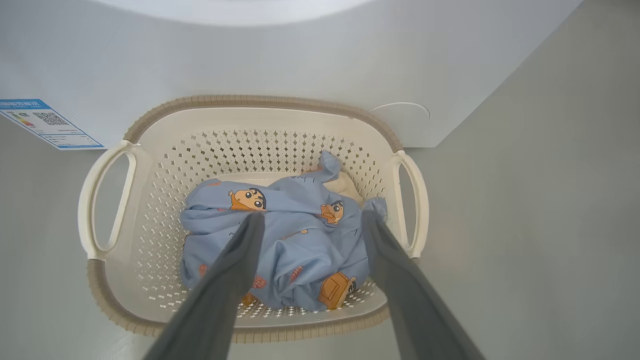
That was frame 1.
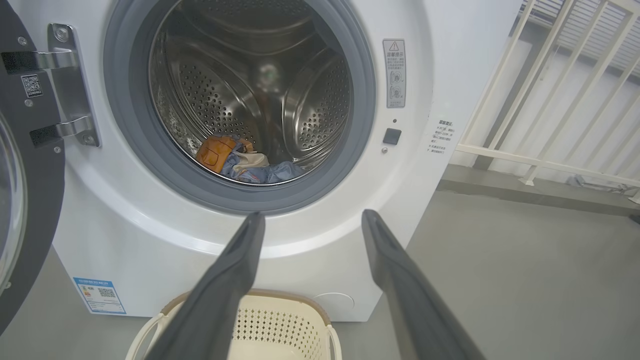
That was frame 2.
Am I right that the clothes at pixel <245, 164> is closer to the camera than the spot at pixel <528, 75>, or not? yes
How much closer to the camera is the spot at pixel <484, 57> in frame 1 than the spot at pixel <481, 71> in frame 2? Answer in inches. 2.5 in
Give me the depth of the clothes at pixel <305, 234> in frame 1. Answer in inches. 9.7 in
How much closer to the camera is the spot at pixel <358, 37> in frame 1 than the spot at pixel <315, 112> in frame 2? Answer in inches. 17.5 in
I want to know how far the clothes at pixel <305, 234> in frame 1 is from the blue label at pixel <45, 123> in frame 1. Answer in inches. 13.4 in
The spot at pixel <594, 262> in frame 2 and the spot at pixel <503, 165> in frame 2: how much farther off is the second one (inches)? 21.4 in
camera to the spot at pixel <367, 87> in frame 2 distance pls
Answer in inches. 11.9 in
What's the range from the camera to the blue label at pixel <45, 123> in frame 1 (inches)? 11.0 in
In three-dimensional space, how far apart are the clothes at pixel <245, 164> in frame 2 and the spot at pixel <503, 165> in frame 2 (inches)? 62.7 in
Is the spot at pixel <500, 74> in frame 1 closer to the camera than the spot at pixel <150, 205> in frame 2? yes
